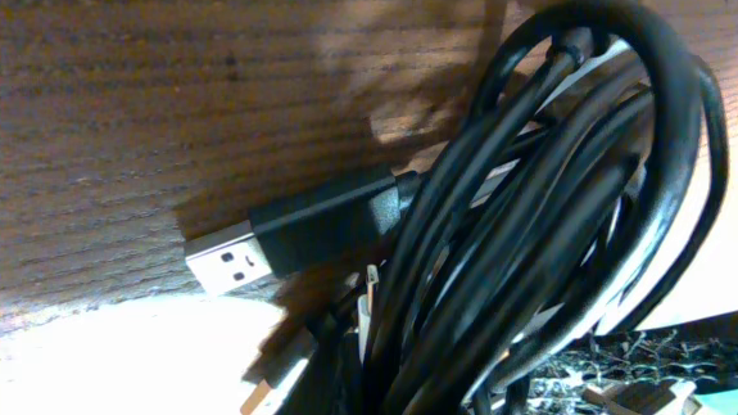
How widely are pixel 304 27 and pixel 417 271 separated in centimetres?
4.5

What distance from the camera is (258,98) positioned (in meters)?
0.066

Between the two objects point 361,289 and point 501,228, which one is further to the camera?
point 361,289

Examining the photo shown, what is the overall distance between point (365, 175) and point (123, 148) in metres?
0.040

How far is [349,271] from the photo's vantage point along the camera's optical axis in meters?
0.100

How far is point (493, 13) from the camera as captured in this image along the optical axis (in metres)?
0.079

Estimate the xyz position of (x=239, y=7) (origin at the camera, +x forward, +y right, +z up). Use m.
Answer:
(0.057, -0.018, 0.028)

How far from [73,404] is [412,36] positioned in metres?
0.096

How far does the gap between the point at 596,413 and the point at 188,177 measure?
0.345 ft

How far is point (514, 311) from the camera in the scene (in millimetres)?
63

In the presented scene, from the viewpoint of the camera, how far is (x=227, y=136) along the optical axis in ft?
0.220

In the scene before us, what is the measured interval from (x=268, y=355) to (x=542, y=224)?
73 millimetres

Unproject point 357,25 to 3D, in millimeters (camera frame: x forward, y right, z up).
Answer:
(67, -2, 29)

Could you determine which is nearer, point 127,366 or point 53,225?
point 53,225

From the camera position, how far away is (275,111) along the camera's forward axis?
6.9 cm

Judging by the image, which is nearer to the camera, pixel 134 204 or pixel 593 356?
pixel 134 204

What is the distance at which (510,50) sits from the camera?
7.8cm

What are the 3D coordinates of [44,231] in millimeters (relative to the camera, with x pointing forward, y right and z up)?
(62, -48, -4)

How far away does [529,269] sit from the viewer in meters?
0.062

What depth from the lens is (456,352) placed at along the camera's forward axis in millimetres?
65

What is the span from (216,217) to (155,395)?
0.047 metres
